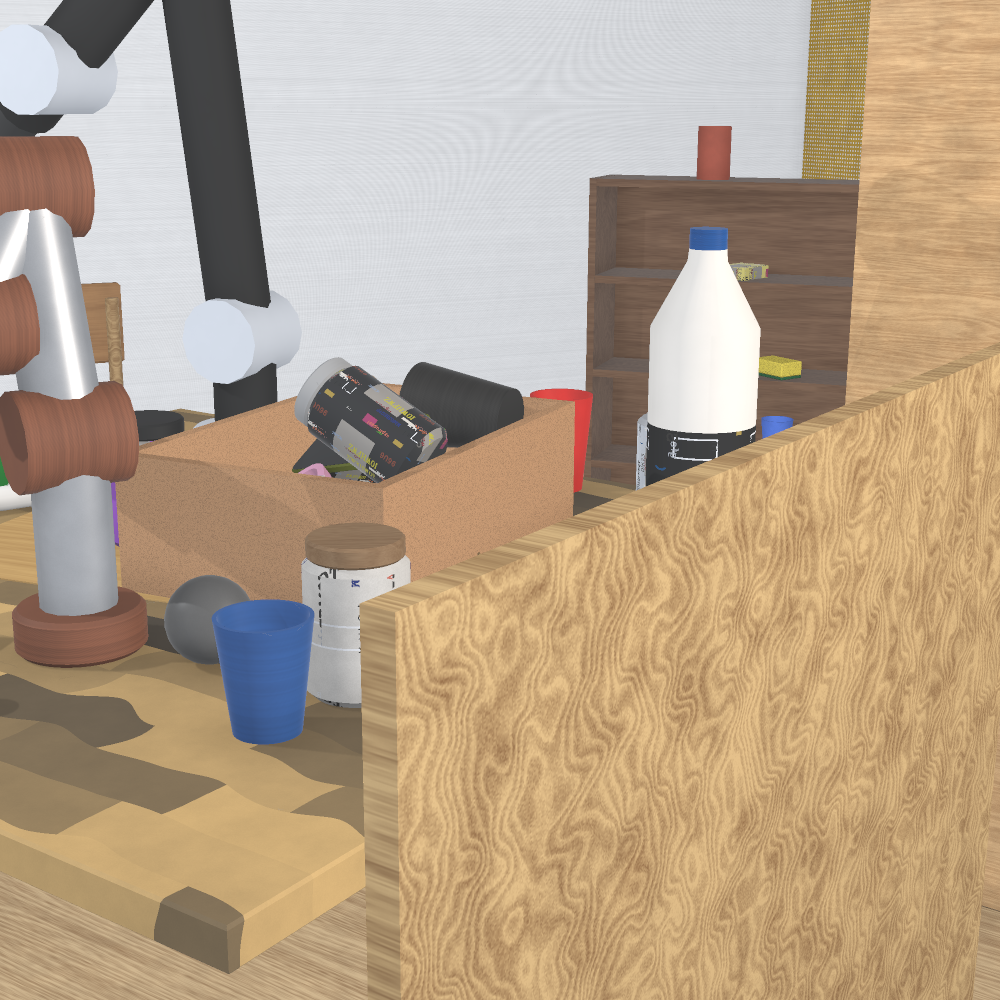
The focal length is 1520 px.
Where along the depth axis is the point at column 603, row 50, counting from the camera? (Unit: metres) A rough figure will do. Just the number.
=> 5.2
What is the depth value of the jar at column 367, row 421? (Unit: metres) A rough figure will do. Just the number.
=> 1.3
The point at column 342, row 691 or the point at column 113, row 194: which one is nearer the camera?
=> point at column 342, row 691
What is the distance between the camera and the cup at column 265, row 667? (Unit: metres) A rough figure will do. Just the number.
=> 1.0
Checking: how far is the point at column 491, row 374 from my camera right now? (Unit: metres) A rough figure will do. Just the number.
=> 5.3
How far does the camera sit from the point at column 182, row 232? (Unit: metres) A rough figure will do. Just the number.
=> 4.7
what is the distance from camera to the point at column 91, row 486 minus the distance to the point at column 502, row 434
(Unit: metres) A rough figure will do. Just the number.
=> -0.2
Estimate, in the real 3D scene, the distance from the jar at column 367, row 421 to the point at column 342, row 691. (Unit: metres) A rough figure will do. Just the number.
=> 0.3
